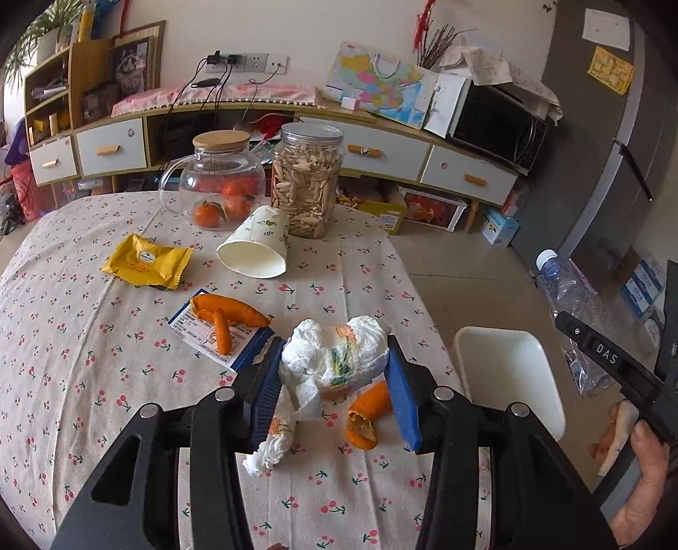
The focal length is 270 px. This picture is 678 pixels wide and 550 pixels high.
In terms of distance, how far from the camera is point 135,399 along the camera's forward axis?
167 mm

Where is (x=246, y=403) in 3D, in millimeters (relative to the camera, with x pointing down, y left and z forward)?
(40, 28, 71)

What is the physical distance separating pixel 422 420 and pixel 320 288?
25.0 cm

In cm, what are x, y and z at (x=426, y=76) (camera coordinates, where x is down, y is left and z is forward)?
(-80.7, -35.8, 80.8)

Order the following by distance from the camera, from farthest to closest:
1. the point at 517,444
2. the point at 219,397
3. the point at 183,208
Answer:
the point at 183,208, the point at 219,397, the point at 517,444

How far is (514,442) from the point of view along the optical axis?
0.05m

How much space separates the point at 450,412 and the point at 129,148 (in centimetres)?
110.5

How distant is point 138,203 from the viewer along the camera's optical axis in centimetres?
35.8

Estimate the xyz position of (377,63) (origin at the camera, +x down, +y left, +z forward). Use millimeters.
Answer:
(-842, -155, 797)

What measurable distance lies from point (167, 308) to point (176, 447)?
0.763 ft

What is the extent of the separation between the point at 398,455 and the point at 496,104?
41.31 inches

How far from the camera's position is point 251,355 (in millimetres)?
219

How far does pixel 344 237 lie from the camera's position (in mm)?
393

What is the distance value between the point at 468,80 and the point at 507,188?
554 mm

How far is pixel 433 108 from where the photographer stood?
835mm

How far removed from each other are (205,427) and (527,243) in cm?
142.9

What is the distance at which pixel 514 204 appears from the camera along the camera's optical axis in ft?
3.56

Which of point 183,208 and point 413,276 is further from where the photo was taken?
point 413,276

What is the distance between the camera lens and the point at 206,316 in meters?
0.22

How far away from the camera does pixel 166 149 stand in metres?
0.73

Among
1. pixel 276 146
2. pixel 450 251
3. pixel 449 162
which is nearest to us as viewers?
pixel 276 146

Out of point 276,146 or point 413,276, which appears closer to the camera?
point 276,146

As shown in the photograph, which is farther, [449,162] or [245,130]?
[449,162]
